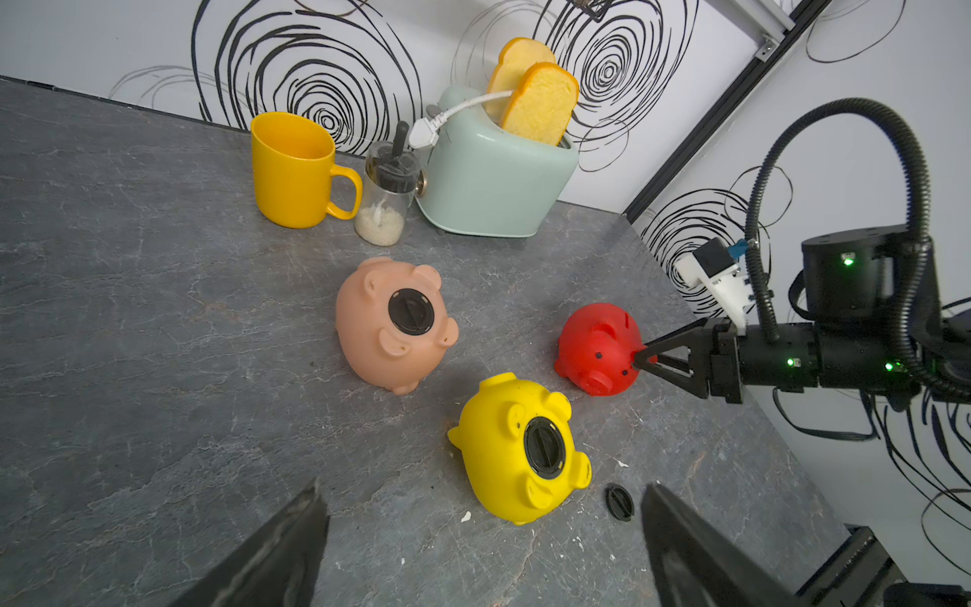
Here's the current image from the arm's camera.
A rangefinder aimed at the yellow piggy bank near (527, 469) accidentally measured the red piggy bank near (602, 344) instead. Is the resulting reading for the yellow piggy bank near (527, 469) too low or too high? too high
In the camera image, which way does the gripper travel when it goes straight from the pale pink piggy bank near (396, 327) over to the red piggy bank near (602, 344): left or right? right
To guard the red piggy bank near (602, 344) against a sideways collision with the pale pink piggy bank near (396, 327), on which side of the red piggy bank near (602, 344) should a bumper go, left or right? left
